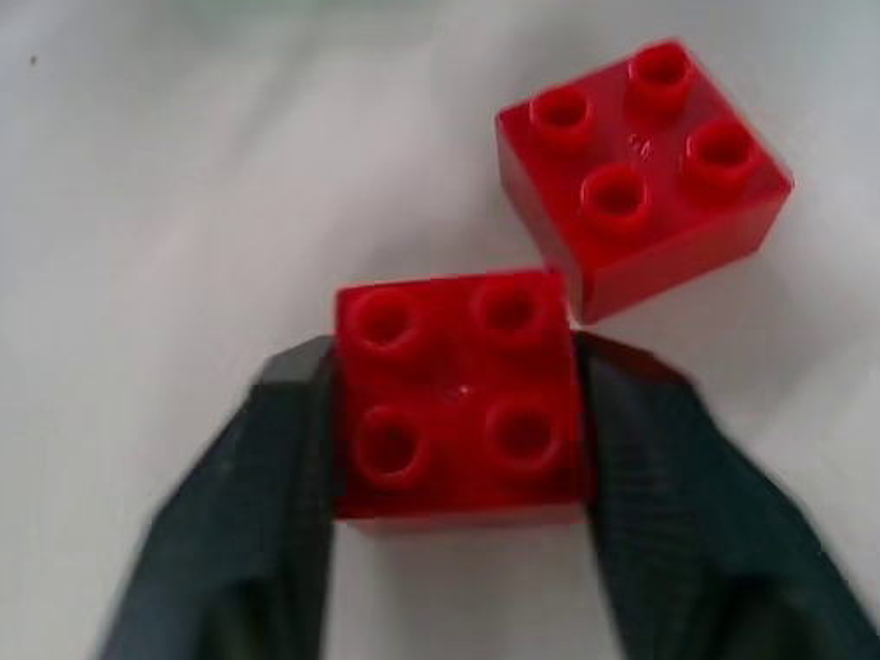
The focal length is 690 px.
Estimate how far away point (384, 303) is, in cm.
9.1
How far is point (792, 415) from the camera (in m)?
0.096
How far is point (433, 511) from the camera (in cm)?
8.1
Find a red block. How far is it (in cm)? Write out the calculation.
Pixel: (642, 187)
Edges: (526, 224), (748, 128)
Span in the image = sqrt((748 - 526)^2 + (224 - 128)^2) = 242 px
Real span: about 3.4 cm
Distance from the camera = focal length * real span / span in the image = 690 * 3.4 / 242 = 9.7 cm
